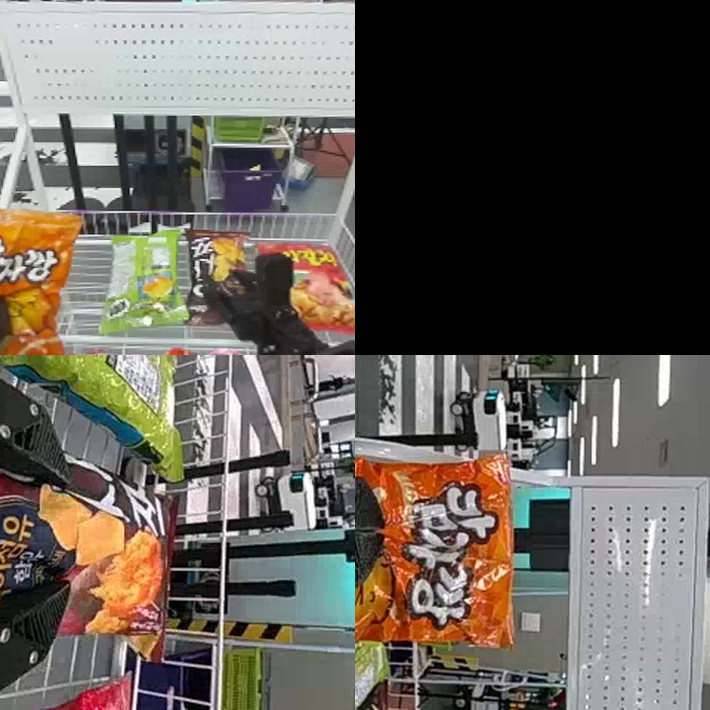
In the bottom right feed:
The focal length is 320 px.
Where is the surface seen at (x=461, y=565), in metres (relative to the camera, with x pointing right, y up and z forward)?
(-0.058, -0.027, 0.253)

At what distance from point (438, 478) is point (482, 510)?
0.044 metres

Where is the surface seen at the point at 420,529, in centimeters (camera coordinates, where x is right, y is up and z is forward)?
(-8.7, 0.3, 24.0)

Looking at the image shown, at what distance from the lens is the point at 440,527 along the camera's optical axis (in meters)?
0.245

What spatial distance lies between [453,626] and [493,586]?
0.046 meters

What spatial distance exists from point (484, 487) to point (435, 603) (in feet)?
0.334

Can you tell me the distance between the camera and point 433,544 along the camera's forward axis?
24.4cm

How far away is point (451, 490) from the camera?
0.815 ft

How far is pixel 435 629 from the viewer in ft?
0.824

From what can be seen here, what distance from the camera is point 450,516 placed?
0.247 meters

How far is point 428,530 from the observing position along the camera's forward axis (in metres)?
0.242

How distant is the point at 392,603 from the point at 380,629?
0.87 inches

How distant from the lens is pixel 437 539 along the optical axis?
24.5cm

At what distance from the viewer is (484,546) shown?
0.257 meters

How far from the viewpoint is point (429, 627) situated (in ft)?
0.818

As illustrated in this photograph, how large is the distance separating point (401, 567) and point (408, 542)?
20 mm

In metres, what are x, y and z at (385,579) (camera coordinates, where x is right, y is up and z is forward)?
(-0.113, -0.036, 0.234)

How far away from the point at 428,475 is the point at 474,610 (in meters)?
0.115
